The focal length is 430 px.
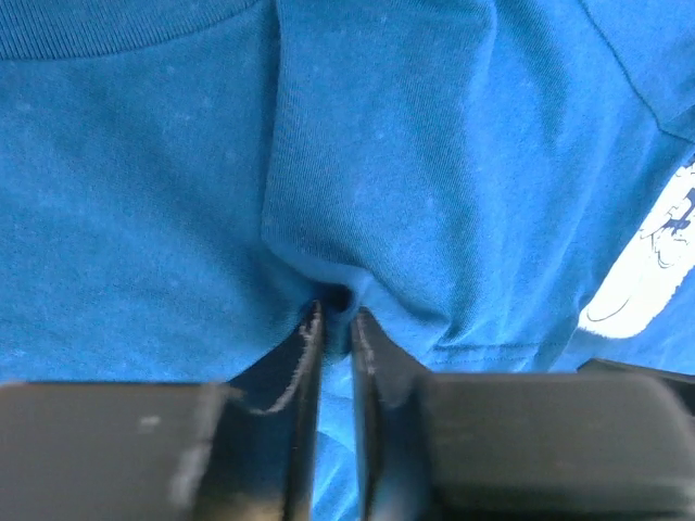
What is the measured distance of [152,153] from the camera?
0.373 feet

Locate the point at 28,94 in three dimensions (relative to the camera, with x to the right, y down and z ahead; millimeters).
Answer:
(-75, -39, 99)

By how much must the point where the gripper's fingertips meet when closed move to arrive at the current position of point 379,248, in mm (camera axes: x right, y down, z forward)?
(14, -23, 3)

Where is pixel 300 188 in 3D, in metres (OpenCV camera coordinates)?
(-0.015, -0.023, 0.132)

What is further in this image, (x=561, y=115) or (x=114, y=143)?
(x=561, y=115)

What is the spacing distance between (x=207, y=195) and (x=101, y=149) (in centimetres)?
2.9

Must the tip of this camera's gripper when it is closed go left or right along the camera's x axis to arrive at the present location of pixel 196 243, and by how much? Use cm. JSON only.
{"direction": "left", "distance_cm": 4.3}

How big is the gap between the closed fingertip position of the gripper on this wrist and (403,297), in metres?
0.031

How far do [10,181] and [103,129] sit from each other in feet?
0.082

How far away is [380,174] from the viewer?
14.2cm

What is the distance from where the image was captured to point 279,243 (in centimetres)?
13.9

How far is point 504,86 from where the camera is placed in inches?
5.77

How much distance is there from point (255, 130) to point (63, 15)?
0.049m

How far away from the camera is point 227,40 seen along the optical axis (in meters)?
0.108

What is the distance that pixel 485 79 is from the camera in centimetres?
14.0

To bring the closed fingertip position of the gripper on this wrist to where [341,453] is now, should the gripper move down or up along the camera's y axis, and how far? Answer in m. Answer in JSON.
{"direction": "down", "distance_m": 0.069}

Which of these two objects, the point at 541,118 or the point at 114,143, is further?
the point at 541,118

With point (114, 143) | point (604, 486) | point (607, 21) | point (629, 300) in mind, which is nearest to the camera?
point (604, 486)

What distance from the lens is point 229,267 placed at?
0.136m

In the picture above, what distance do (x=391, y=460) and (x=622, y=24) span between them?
0.177 meters

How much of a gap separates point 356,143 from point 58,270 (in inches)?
3.68

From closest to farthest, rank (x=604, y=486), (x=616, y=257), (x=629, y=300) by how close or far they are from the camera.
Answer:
(x=604, y=486) → (x=616, y=257) → (x=629, y=300)

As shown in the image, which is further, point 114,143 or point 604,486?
point 114,143

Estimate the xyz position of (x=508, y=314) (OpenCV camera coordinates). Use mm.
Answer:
(75, 24, 199)

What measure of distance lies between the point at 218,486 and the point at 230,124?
101 millimetres

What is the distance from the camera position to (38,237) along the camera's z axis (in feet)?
0.363

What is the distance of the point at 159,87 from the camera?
0.108 m
